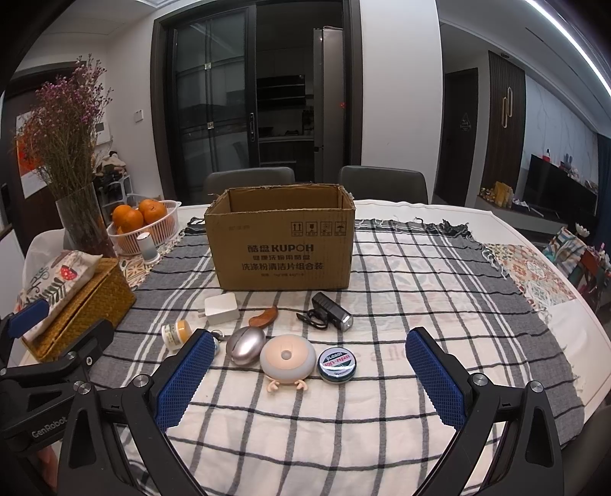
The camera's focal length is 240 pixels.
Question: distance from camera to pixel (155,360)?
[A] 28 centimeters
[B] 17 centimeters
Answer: [A] 28 centimeters

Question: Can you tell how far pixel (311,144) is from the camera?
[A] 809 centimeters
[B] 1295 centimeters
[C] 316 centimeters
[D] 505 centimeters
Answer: [C] 316 centimeters

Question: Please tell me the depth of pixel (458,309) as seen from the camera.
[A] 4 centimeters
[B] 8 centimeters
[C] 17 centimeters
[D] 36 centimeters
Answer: [D] 36 centimeters

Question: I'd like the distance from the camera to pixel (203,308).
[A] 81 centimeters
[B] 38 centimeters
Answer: [B] 38 centimeters

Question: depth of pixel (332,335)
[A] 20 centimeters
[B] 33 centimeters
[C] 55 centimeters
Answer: [B] 33 centimeters

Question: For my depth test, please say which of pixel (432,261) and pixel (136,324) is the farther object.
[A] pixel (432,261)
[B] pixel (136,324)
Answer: [A] pixel (432,261)

